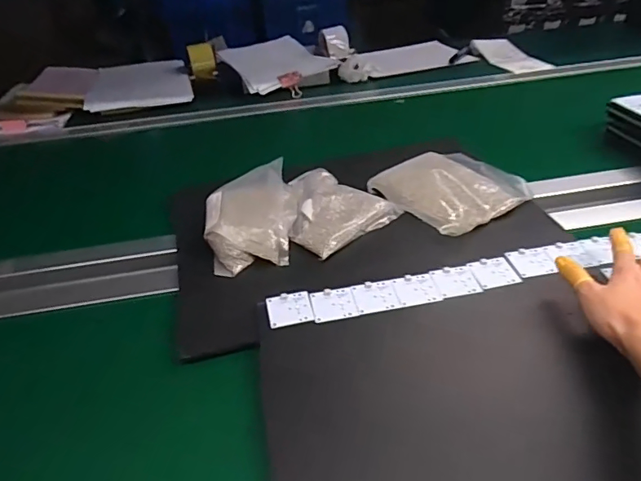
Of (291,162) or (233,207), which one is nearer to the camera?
(233,207)

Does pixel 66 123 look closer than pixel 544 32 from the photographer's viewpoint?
Yes

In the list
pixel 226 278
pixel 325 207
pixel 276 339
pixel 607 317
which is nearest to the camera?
pixel 607 317

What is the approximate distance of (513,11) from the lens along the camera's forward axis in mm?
2176

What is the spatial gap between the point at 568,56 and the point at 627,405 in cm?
222.1

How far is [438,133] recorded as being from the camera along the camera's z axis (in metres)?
1.07

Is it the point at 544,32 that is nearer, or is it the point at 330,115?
the point at 330,115

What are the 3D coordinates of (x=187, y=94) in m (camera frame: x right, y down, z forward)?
(-0.298, -0.325, 1.075)

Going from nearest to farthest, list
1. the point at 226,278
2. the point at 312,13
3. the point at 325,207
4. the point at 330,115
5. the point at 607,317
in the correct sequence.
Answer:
the point at 607,317
the point at 226,278
the point at 325,207
the point at 330,115
the point at 312,13

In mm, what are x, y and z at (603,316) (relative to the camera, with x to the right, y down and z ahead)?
(255, 69, 435)

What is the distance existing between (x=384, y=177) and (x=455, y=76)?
543mm

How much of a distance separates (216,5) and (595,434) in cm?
216.6

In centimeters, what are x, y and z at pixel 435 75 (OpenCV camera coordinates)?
(27.1, -39.1, 113.7)

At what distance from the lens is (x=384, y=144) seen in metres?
1.06

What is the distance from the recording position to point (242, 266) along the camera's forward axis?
0.60m

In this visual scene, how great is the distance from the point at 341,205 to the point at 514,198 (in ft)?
0.77

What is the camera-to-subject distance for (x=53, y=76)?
1.15 m

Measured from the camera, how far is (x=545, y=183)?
29.69 inches

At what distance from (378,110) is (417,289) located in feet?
1.96

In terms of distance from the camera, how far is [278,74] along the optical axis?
3.509ft

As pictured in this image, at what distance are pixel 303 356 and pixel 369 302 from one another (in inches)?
3.68

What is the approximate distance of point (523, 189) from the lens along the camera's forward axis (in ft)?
2.18

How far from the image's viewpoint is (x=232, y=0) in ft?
6.92
